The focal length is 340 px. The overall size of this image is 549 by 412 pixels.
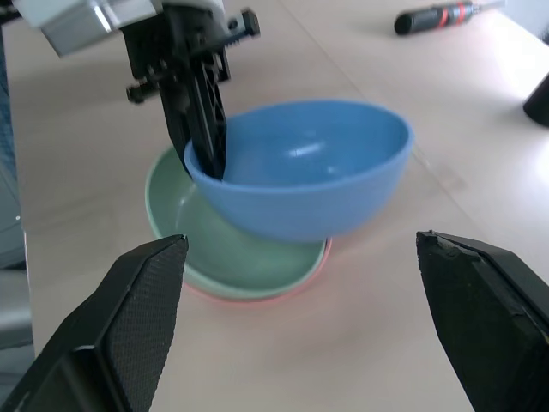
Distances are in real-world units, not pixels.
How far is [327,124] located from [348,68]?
235mm

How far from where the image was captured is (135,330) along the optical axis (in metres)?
0.07

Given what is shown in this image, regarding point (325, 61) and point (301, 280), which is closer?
point (301, 280)

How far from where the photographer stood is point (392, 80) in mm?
455

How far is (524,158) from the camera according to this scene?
39.9 centimetres

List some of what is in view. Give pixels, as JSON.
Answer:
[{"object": "pink bowl", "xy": [328, 248]}]

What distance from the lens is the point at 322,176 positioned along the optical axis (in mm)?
268

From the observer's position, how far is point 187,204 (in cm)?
27.2

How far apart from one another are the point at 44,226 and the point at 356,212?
10.39 inches

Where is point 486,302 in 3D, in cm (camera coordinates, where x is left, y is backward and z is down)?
(-4.3, -6.7, 1.9)

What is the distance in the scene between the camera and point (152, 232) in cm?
29.3

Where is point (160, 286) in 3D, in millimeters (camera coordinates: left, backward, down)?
(25, -78, 18)

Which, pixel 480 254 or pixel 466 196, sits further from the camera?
pixel 466 196

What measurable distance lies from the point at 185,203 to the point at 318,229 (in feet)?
0.41

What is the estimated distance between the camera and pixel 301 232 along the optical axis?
0.19 metres

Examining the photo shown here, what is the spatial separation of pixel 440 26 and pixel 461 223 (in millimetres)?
357

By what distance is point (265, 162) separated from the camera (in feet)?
0.89

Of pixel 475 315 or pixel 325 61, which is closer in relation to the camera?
pixel 475 315
